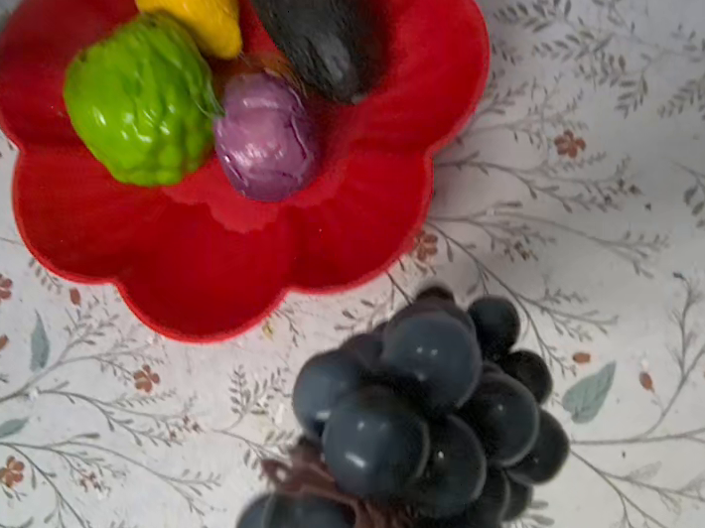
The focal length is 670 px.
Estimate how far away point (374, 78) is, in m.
0.34
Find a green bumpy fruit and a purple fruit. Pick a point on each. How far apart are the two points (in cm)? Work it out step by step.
Green bumpy fruit: at (142, 106), depth ≈ 31.6 cm
Purple fruit: at (268, 147), depth ≈ 31.7 cm
Offset across the image ≈ 6.2 cm
Depth offset = 31.7 - 31.6 = 0.1 cm
Total distance = √(offset across the image² + depth offset²) = √(6.2² + 0.1²) = 6.2 cm
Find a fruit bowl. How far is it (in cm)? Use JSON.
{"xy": [202, 255], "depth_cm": 35.2}
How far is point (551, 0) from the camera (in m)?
0.36
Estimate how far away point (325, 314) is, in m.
0.35
